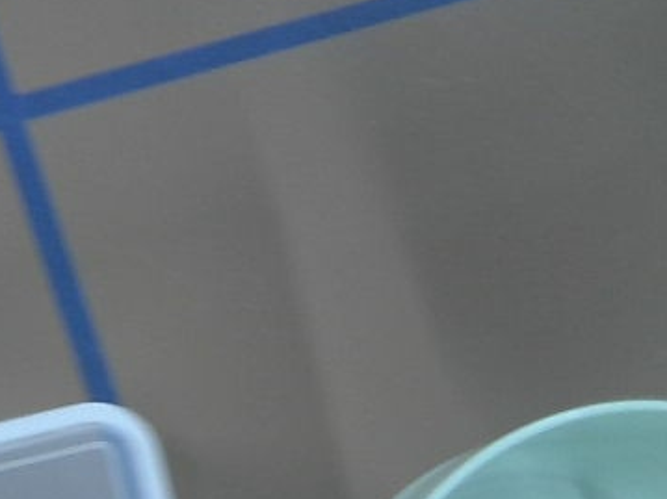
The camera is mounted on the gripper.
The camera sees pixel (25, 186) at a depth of 29.9 cm.
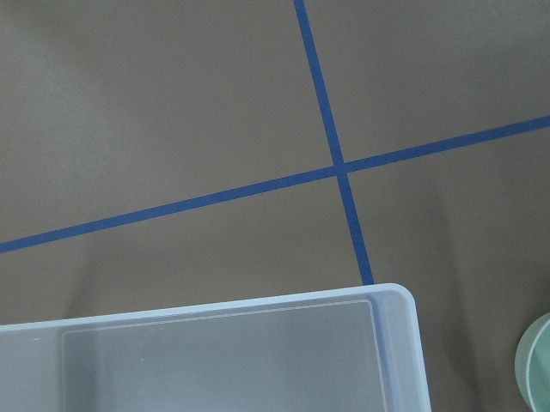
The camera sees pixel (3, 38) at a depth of 44.5 cm.
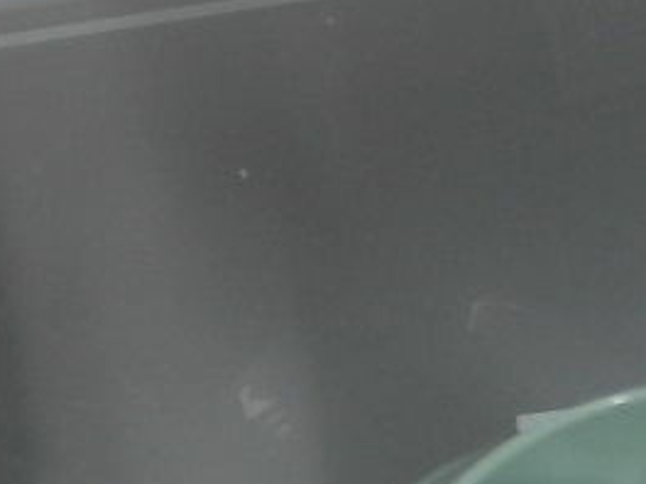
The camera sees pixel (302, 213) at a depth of 21.1 cm.
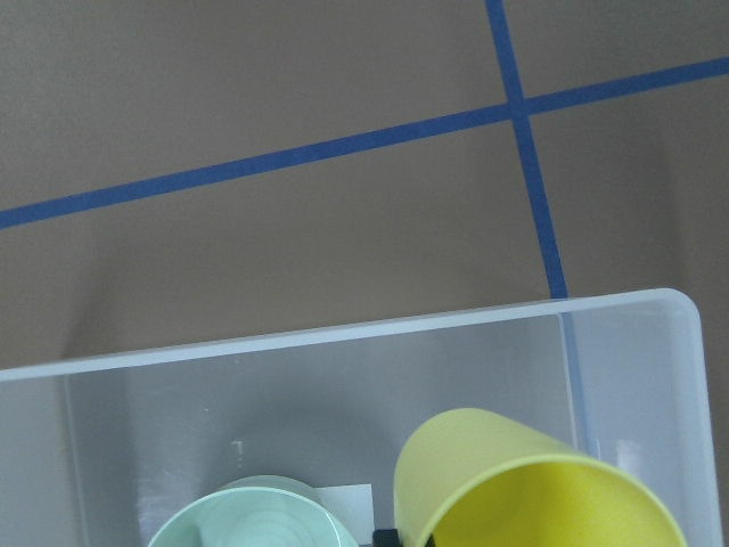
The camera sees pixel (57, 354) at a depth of 30.5 cm.
